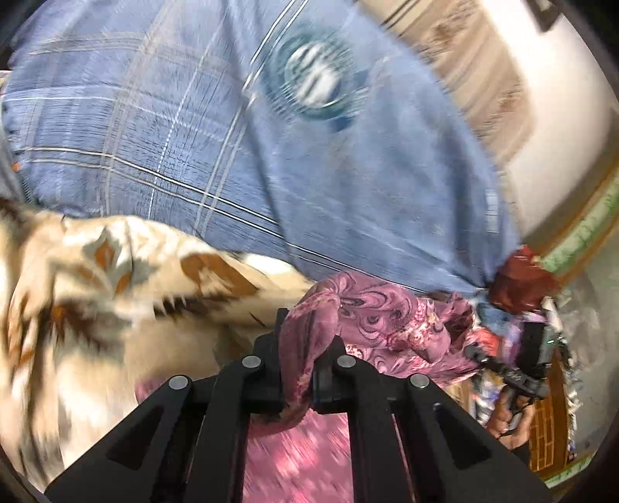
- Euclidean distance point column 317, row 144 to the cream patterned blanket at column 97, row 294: 0.329 m.
